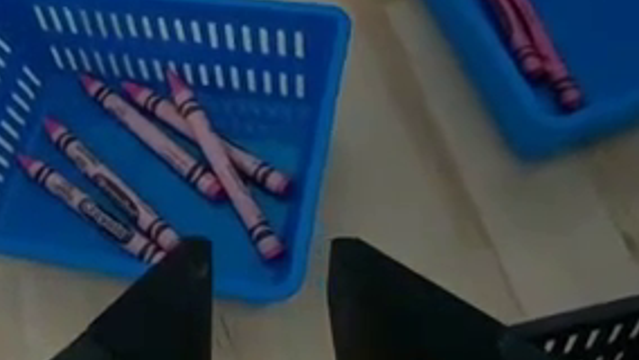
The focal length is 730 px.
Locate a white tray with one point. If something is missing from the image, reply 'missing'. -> missing
